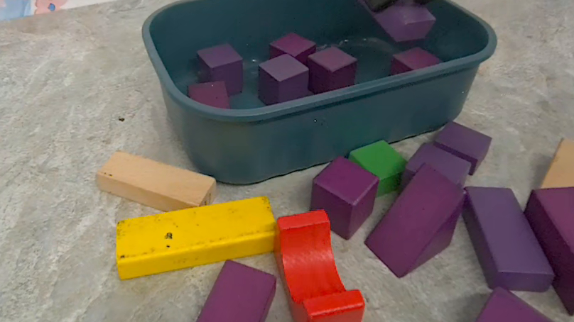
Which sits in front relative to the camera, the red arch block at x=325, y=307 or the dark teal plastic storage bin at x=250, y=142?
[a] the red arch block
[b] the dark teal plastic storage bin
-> a
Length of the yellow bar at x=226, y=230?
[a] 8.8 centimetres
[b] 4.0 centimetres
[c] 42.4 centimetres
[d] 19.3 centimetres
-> a
